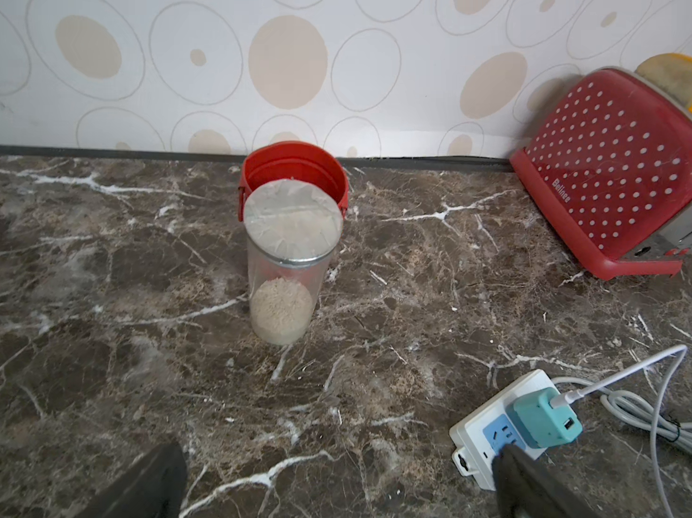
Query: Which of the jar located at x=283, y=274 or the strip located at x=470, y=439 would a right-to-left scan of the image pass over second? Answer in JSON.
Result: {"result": "the jar"}
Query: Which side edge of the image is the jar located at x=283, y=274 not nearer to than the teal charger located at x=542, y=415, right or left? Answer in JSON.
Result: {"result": "right"}
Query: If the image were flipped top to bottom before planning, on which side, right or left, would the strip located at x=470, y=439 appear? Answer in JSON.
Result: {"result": "right"}
